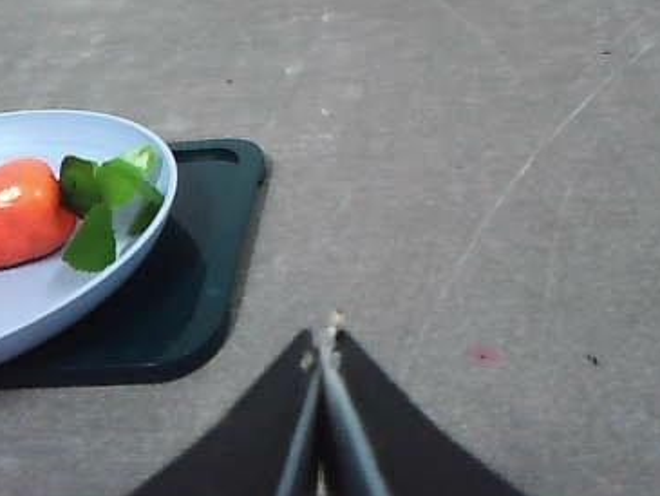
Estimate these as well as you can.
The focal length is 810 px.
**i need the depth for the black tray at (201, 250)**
352 mm

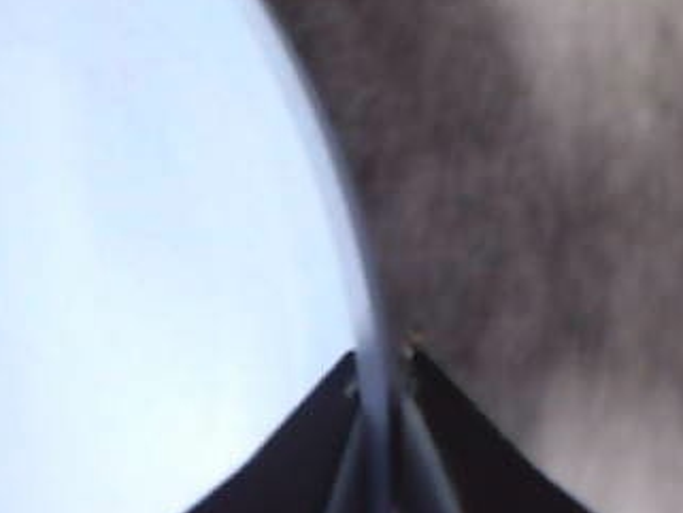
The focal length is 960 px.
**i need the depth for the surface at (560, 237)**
134 mm

